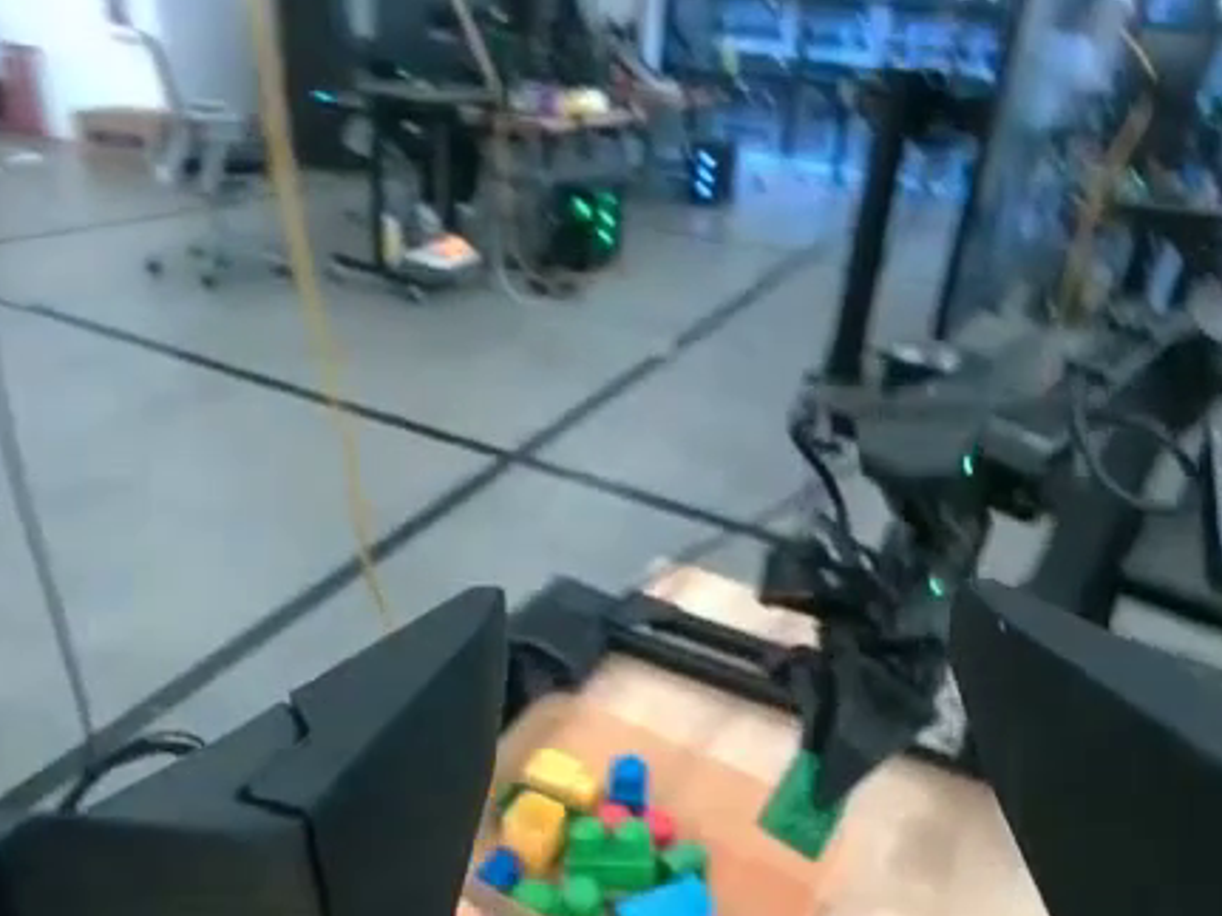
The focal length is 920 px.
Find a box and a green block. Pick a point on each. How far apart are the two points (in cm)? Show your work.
Box: pixel (761, 877), depth: about 67.6 cm
Green block: pixel (798, 823), depth: about 49.3 cm
Difference across the image: about 11.4 cm
Depth difference = 67.6 - 49.3 = 18.3 cm
Distance = sqrt(difference across the image^2 + depth difference^2) = sqrt(11.4^2 + 18.3^2) = 21.6 cm
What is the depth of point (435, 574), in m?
2.369
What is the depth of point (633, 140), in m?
5.128
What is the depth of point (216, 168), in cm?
458.9
